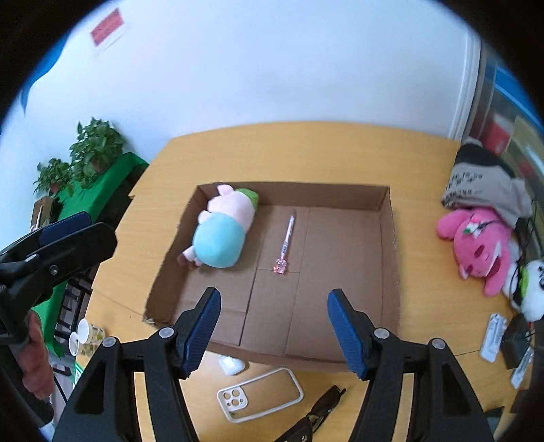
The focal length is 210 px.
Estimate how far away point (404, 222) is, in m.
0.403
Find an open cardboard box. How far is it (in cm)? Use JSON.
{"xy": [386, 245], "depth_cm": 35.7}
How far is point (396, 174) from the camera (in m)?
0.477
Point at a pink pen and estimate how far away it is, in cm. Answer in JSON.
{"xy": [286, 241], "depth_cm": 42.9}
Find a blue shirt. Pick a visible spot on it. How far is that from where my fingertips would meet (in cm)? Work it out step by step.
Where the fingertips would meet: pixel (273, 287), depth ~ 12.9 cm
Blue shirt: pixel (223, 231), depth ~ 38.2 cm
Ahead = object depth - fingertip depth = 38.2 - 12.9 = 25.3 cm
Right of the fingertips ~ -9.2 cm
Down from the fingertips ~ -3.4 cm
Straight-line distance = sqrt(ahead**2 + right**2 + down**2) = sqrt(25.3**2 + (-9.2)**2 + (-3.4)**2) = 27.1 cm
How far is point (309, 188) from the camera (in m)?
0.428
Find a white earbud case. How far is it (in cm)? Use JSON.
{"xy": [232, 364], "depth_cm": 30.5}
